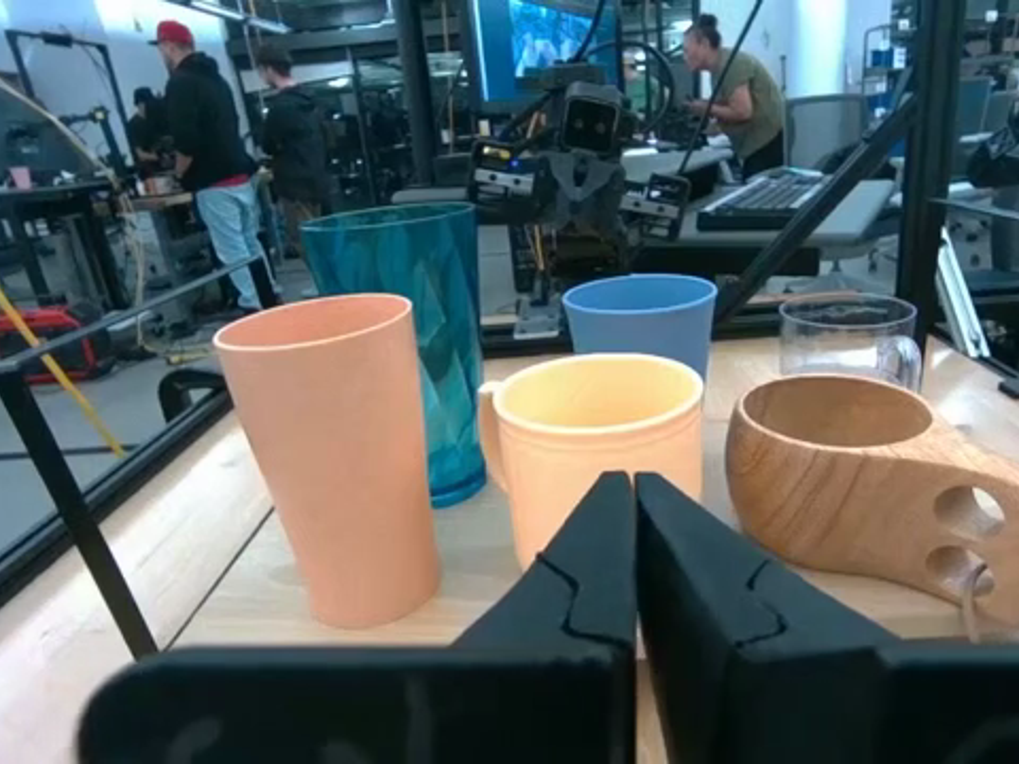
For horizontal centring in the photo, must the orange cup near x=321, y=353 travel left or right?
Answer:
Right.
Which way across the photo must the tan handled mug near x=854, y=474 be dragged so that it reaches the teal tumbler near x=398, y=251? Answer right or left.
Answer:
Left.
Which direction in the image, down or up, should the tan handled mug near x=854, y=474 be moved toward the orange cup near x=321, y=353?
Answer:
Up.
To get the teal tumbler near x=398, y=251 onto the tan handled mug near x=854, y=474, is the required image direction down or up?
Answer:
Down.
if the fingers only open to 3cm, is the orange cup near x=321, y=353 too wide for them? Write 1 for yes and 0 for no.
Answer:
1
